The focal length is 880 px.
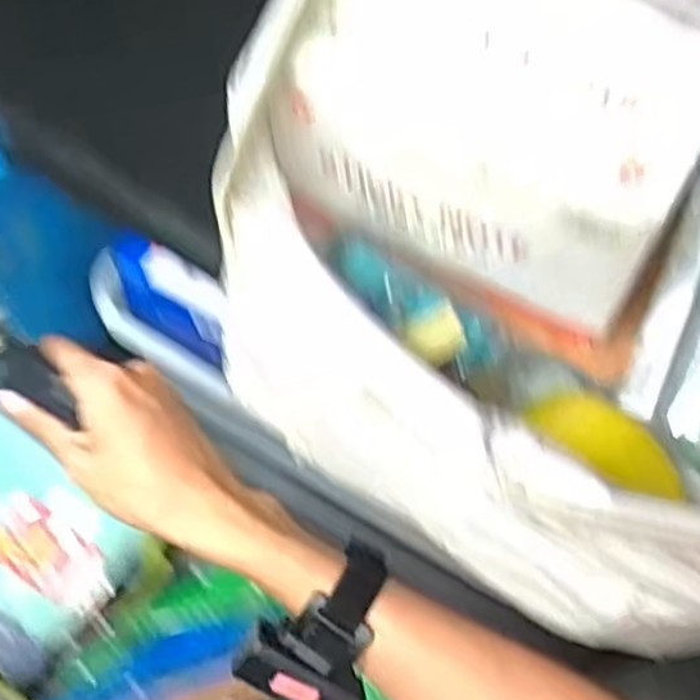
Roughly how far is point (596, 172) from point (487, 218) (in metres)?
0.05

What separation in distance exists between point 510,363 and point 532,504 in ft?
0.39

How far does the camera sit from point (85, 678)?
1114 mm

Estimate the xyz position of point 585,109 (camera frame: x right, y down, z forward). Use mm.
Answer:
(88, -89, 343)

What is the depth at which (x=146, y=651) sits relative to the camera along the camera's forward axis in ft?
3.68

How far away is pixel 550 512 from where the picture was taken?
30.7cm

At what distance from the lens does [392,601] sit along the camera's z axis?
413 mm

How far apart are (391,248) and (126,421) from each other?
0.15 meters

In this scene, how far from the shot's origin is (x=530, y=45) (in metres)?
0.35

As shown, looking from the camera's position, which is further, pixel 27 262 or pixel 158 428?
pixel 27 262

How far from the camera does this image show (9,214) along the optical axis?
30.59 inches

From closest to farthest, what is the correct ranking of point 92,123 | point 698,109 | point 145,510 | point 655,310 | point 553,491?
point 553,491
point 698,109
point 655,310
point 145,510
point 92,123

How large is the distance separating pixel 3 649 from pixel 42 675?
2.63 inches

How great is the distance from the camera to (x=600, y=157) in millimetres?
334

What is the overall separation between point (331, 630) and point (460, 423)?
14.7 cm

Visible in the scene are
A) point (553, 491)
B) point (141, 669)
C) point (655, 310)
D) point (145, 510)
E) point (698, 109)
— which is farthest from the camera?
point (141, 669)

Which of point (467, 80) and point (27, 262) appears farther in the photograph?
point (27, 262)

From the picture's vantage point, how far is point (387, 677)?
16.01 inches

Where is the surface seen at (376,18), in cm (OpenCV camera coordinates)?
(1.0, -12.9, 36.1)

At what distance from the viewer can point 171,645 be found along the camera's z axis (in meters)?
1.14

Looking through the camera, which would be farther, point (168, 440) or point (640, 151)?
point (168, 440)

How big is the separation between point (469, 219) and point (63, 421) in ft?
0.73

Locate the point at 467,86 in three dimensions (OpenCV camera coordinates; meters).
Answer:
(0.045, -0.101, 0.353)
